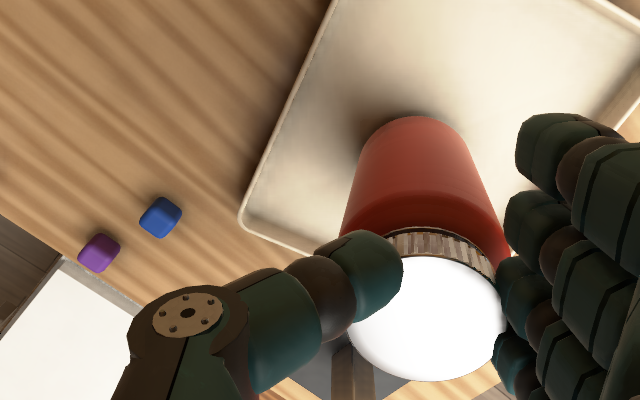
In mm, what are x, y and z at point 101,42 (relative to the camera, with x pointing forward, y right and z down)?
(323, -162, -116)

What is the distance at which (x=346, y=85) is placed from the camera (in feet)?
1.077

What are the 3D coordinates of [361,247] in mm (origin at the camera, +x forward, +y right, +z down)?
(150, 14, 16)

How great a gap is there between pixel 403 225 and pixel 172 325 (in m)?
0.114

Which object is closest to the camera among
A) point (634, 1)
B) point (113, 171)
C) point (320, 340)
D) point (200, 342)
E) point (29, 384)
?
point (200, 342)

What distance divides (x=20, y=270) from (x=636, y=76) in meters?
1.672

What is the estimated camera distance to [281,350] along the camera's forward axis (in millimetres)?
121

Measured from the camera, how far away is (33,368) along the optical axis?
0.900 m

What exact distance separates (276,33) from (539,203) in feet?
0.762

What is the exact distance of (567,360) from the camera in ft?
0.413

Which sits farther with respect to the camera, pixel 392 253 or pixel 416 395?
pixel 416 395

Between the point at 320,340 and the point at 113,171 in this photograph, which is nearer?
the point at 320,340

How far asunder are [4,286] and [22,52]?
4.789 ft

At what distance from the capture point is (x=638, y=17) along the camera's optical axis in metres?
0.303

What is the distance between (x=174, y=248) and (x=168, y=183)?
2.61 inches

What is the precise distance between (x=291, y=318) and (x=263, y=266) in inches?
11.45

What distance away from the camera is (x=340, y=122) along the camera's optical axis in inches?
13.44

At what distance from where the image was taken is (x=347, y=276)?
0.143 meters

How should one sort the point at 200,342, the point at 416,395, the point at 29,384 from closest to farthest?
the point at 200,342 < the point at 416,395 < the point at 29,384

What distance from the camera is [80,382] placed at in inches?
35.99

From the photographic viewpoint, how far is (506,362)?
169mm

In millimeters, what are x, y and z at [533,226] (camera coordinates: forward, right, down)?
(144, 70, 9)

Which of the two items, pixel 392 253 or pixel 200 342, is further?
pixel 392 253
